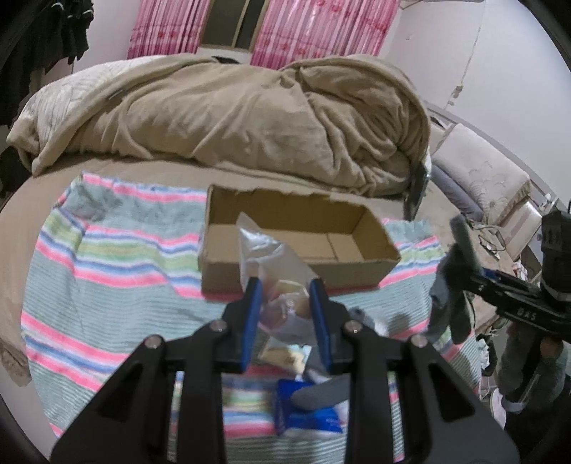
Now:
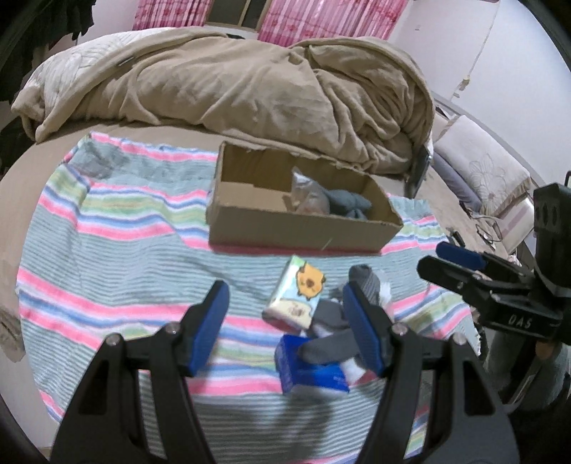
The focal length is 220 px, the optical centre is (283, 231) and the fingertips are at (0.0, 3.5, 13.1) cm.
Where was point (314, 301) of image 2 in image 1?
[307, 349]
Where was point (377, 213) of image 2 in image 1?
[373, 248]
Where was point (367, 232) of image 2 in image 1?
[363, 270]
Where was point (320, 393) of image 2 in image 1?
[312, 434]
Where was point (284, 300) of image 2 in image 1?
[276, 349]
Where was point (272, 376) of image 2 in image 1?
[267, 421]
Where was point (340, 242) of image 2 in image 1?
[336, 282]
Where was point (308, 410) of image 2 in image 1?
[299, 445]
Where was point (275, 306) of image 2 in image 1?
[267, 356]
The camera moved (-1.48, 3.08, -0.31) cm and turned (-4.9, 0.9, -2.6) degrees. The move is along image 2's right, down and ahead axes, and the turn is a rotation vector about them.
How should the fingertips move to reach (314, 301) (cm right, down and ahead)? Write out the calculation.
Match in image 1: (307, 349)
Lens distortion: too large to triangulate
Depth by eye: about 20.9 cm
Right of the camera: about 3.0 cm
Down from the camera: about 7.0 cm
From the fingertips = (right, down, depth) - fingertips = (3.0, 7.0, 20.9) - (0.0, 3.5, 13.1) = (3.0, 3.5, 7.8) cm
Is that point where the fingertips would close? no
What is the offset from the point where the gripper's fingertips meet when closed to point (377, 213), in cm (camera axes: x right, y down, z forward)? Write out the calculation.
Match in image 1: (373, 248)
Lens distortion: too large to triangulate
Depth by eye: about 33.7 cm
Right of the camera: about 15.3 cm
Down from the camera: about -2.9 cm
From the fingertips = (right, down, depth) - fingertips = (15.3, -2.9, 33.7) - (0.0, 3.5, 13.1) = (15.3, -6.4, 20.6) cm
Is that point where the fingertips would close? no
